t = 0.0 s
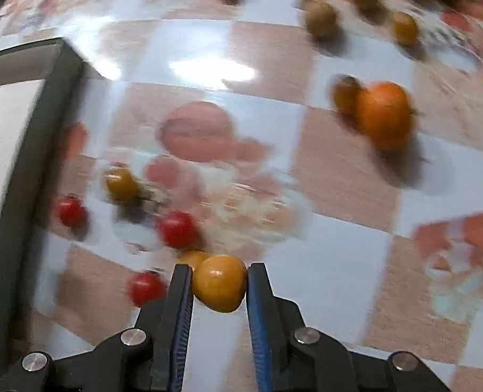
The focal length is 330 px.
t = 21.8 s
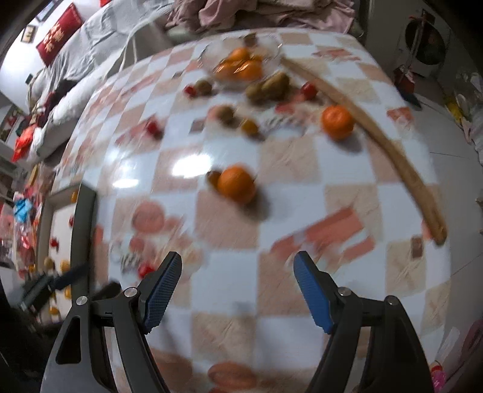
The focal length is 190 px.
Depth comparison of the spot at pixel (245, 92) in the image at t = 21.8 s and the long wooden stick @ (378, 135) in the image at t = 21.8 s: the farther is the spot at pixel (245, 92) in the image at t = 21.8 s.
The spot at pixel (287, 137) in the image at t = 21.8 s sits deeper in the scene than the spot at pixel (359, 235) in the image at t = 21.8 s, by 46 mm.
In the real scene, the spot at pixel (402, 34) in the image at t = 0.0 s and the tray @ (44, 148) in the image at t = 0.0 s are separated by 277 mm, point to point.
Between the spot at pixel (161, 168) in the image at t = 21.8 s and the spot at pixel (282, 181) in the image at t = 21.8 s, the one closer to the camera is the spot at pixel (282, 181) in the image at t = 21.8 s.
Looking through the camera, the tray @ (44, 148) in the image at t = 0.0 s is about 225 mm away.
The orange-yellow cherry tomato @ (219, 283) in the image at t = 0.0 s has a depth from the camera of 109 mm.
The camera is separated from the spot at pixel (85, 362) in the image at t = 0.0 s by 66 mm.
